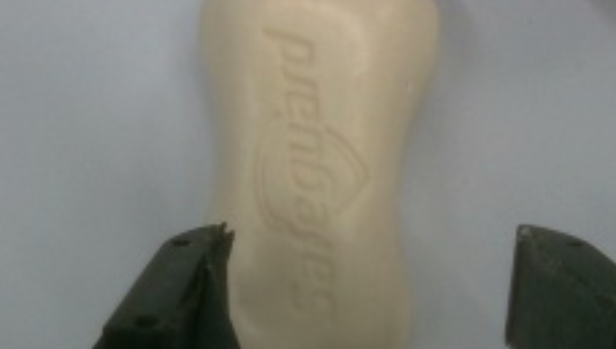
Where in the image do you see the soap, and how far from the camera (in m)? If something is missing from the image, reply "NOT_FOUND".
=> 320,166, 0.126 m
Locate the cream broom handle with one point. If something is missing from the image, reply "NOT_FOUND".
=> NOT_FOUND
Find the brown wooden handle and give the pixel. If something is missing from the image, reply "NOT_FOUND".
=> NOT_FOUND
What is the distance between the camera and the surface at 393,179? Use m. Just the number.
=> 0.131
